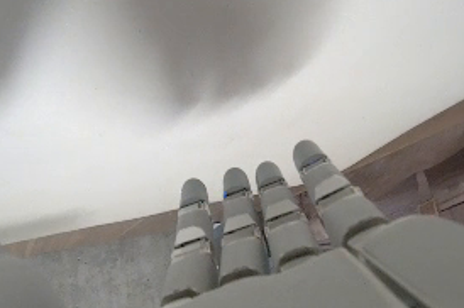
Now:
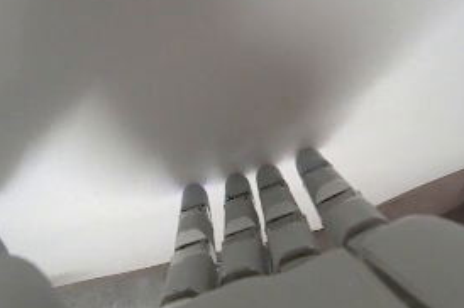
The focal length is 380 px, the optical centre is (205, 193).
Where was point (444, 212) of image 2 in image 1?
[442, 164]
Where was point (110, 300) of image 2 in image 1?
[114, 257]
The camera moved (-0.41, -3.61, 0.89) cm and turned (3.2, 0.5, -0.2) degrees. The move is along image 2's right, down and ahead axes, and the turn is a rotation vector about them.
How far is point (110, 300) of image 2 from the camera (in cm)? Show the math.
Same point in image 1: (114, 257)
Lens distortion: small, but non-square pixels can throw off triangulation
Estimated depth ≈ 80.3 cm
